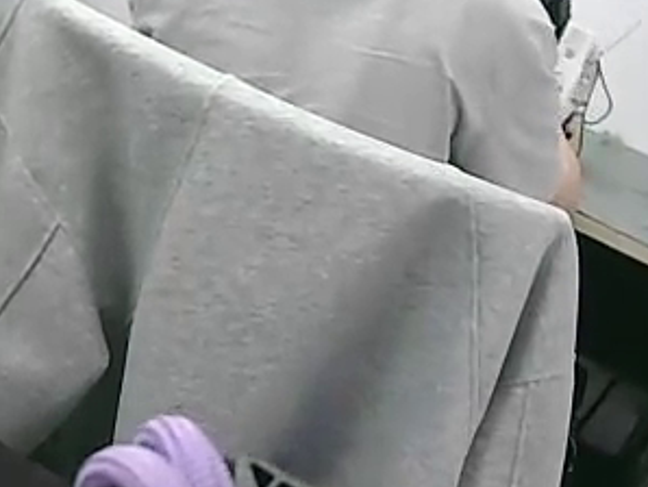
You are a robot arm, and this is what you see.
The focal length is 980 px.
* **range to the grey garment at (251, 294):** 0.72 m
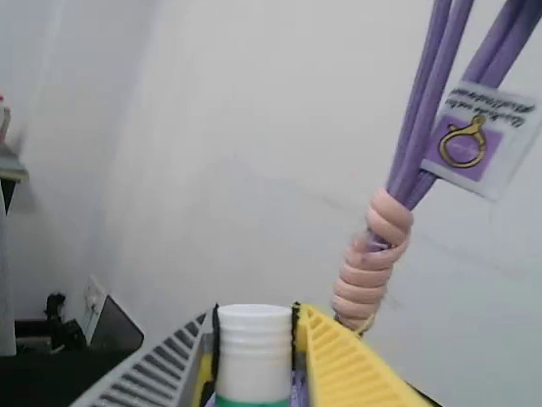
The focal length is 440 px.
* **range to point (316, 171):** 0.95 m
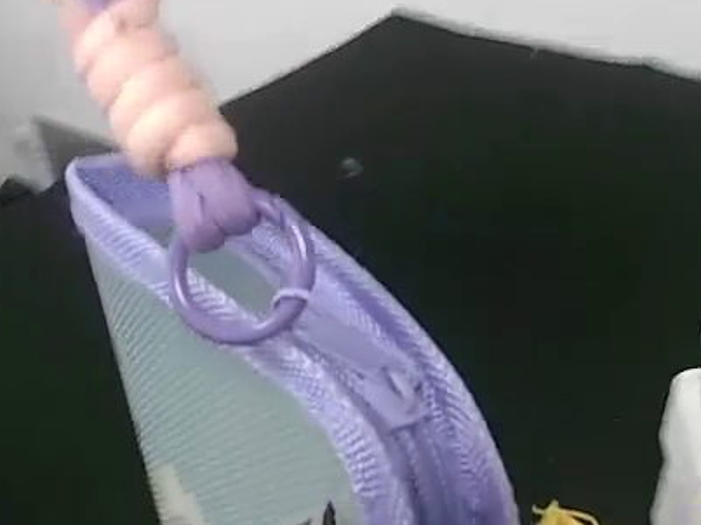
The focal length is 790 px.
* **range to point (268, 77):** 1.22 m
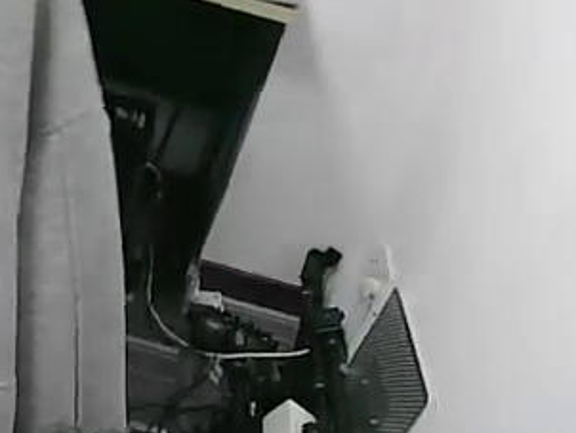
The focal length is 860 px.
* **range to the perforated panel at (390, 382):** 1.40 m
